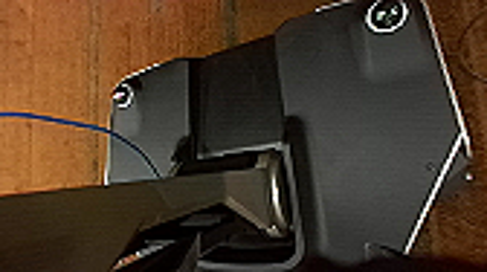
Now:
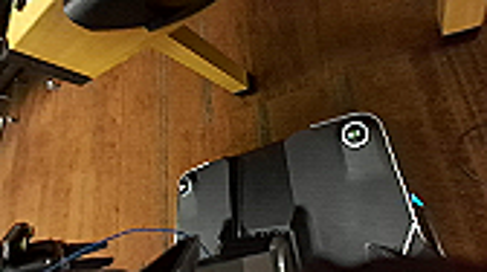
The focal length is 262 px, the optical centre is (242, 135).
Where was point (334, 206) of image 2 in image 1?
[346, 115]
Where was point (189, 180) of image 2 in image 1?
[130, 88]
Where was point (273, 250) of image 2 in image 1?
[261, 169]
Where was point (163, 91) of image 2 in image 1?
out of view
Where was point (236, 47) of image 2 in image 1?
out of view
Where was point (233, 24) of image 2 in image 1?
out of view
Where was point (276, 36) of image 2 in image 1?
out of view
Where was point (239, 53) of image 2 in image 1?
out of view
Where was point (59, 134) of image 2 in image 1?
out of view
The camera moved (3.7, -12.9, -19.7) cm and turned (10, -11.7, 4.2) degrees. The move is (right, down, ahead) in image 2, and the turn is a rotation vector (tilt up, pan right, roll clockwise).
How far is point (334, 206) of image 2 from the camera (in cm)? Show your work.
In image 1: (346, 115)
Lens distortion: small
Without the rotation = (346, 115) rotated by (-10, 11.7, -4.2) degrees = (414, 151)
Parallax in x = 414 − 334 = 80 px
Pixels from centre = 414 − 242 = 172 px
Depth = (focal length × move right − pixels from centre × move ahead) ÷ parallax = (262 × 3.7 − 172 × (-19.7)) ÷ 80 = (969.4 − (-3388.4)) ÷ 80 = 4357.8 ÷ 80 = 54.5 cm
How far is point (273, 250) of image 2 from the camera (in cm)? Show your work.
In image 1: (261, 169)
Lens distortion: small
Without the rotation = (261, 169) rotated by (-10, 11.7, -4.2) degrees = (323, 216)
Parallax in x = 323 − 273 = 50 px
Pixels from centre = 323 − 242 = 81 px
Depth = (focal length × move right − pixels from centre × move ahead) ÷ parallax = (262 × 3.7 − 81 × (-19.7)) ÷ 50 = (969.4 − (-1595.7)) ÷ 50 = 2565.1 ÷ 50 = 51.3 cm
